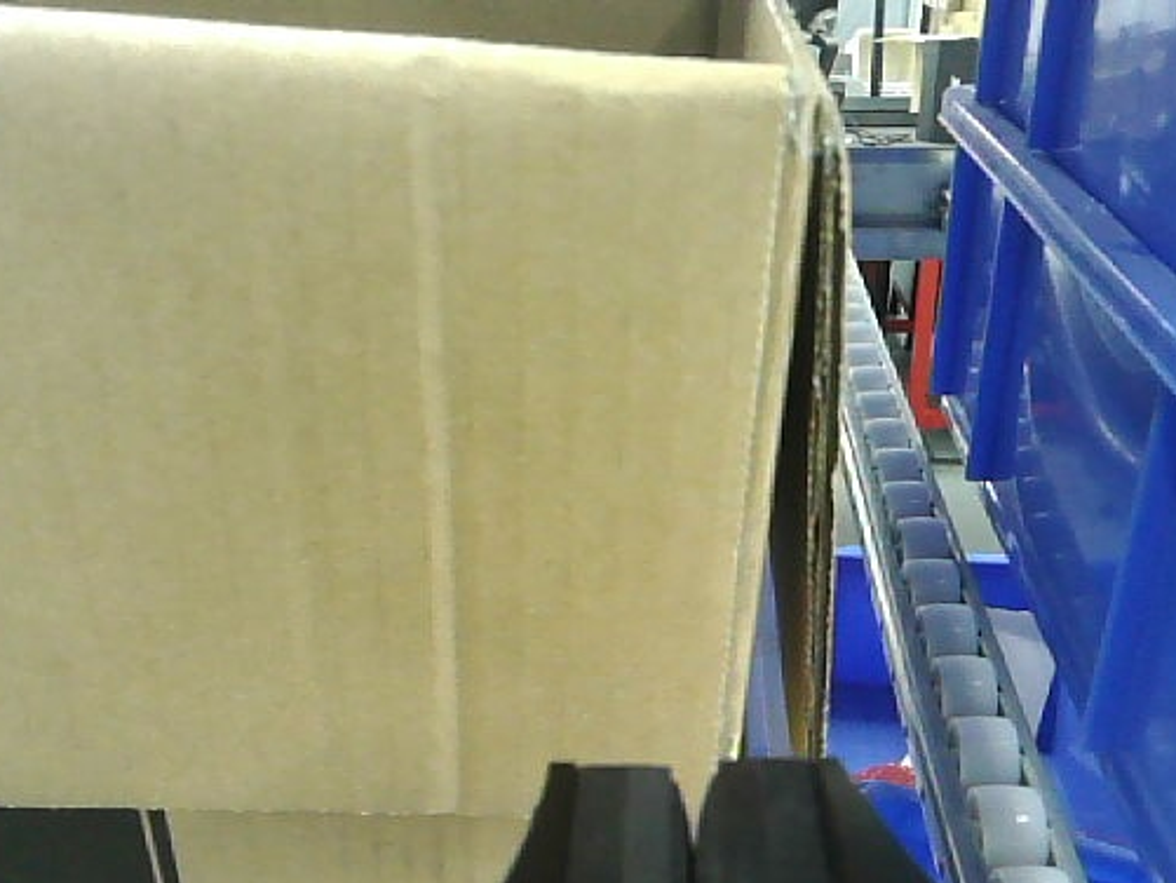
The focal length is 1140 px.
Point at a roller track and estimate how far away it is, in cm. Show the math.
Position in the image: (963, 705)
Edge pixels: (899, 703), (1004, 664)
Size in pixels = √((1004 − 899)² + (703 − 664)²) = 112 px
Real size ≈ 4.6 cm
Distance = focal length × real size / size in pixels = 1140 × 4.6 / 112 = 46.8 cm
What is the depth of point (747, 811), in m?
0.097
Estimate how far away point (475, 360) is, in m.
0.165
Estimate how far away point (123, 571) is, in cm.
18.2
